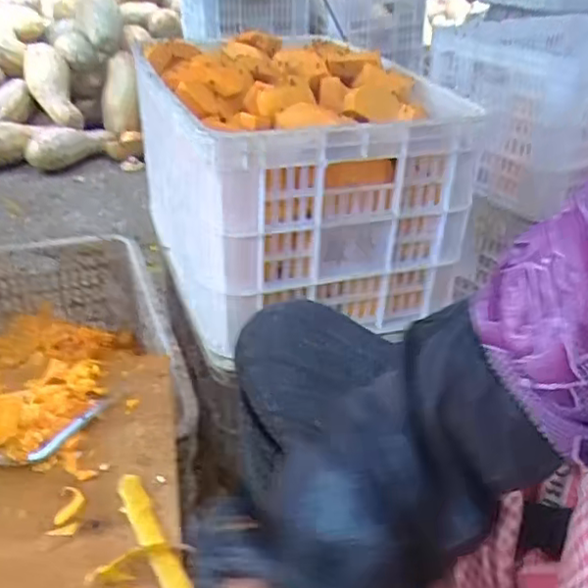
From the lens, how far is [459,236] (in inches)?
31.64

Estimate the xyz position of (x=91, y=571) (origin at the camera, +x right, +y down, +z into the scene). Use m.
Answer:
(-0.162, 0.222, 0.512)

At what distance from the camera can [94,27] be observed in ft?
7.302

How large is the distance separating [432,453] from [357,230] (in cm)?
45.2

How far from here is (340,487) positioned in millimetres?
316

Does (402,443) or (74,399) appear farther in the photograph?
(74,399)

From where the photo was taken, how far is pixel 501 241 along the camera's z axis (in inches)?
51.63

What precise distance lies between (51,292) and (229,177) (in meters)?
0.570

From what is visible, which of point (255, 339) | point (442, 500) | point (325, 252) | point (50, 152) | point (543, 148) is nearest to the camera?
point (442, 500)

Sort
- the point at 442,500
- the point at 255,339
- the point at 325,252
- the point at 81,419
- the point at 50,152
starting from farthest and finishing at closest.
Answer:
the point at 50,152 → the point at 325,252 → the point at 81,419 → the point at 255,339 → the point at 442,500

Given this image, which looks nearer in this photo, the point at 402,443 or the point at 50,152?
the point at 402,443

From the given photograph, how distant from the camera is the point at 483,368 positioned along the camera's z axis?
0.294 m

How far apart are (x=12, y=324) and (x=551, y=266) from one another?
3.217 feet

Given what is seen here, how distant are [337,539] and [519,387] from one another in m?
0.110

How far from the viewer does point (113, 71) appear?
2058 mm

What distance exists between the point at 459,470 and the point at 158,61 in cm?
80.3

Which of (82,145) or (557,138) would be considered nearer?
(557,138)

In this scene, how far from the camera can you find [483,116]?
43.69 inches

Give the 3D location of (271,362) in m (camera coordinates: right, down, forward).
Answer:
(-0.018, 0.055, 0.513)

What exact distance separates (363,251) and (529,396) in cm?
48.8

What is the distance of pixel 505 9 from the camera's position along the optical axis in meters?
1.865

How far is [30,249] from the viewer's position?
3.422 feet

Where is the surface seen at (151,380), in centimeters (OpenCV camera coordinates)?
(-16.0, 9.7, 71.5)
